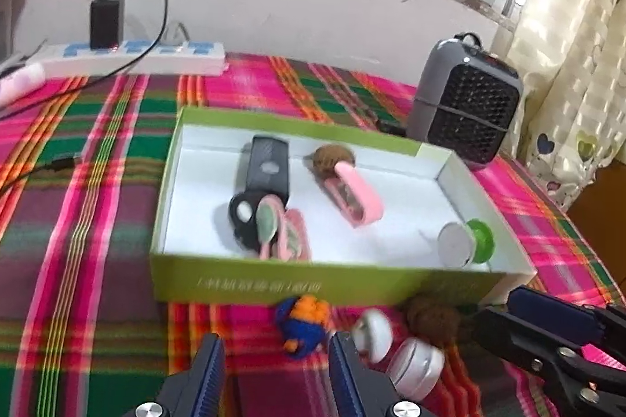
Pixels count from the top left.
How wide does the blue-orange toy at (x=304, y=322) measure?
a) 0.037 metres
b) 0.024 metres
b
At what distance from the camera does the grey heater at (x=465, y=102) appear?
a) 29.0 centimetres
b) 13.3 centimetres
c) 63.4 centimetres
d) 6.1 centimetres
a
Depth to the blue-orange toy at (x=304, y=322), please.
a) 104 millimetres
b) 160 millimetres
b
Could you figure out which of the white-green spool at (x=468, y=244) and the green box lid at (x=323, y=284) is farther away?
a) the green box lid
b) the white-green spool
b
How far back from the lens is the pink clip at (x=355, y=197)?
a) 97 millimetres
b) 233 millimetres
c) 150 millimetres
b
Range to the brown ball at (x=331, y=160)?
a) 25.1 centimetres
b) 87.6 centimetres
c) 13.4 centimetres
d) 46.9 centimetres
a
